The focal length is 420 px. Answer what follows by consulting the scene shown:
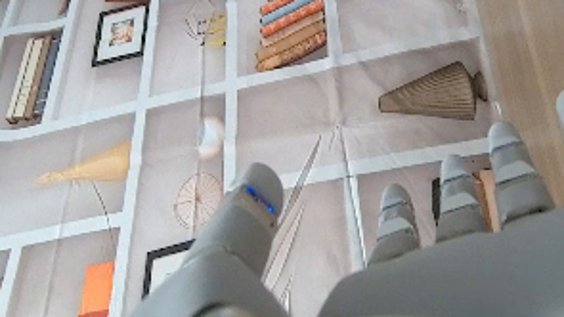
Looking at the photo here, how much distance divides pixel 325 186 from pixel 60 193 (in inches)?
14.49

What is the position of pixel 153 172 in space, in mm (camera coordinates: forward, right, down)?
(598, -157, 15)

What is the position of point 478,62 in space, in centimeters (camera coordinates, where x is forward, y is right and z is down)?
(48.2, 24.4, -11.0)

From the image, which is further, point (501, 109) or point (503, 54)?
point (501, 109)

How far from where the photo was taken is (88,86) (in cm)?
70.7

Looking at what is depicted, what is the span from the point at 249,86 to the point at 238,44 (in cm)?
7.3

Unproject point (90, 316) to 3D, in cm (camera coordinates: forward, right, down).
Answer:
(55.3, -21.0, 16.5)

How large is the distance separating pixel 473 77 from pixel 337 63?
177 mm

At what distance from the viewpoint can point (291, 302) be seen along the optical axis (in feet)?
1.531

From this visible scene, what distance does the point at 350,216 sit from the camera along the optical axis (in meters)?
0.475

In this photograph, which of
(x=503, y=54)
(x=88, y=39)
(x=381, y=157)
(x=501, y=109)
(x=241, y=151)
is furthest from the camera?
(x=88, y=39)

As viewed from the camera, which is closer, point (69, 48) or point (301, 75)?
point (301, 75)

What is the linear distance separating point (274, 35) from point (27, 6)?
1.620 ft

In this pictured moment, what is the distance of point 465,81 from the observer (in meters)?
0.479

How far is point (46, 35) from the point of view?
792mm

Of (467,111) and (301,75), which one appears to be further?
(301,75)

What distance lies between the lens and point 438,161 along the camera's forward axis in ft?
1.504

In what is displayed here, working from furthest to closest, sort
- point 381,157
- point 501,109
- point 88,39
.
point 88,39
point 381,157
point 501,109

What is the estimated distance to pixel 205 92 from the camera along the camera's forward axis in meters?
0.619

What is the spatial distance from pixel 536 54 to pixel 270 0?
42.7cm

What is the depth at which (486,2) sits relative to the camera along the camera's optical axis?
0.439 m

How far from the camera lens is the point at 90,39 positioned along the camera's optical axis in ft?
2.457

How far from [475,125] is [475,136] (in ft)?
0.044
